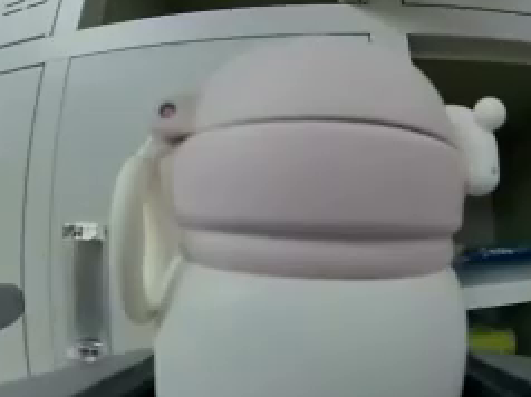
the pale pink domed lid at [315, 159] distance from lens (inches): 2.6
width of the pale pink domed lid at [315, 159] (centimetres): 6.9
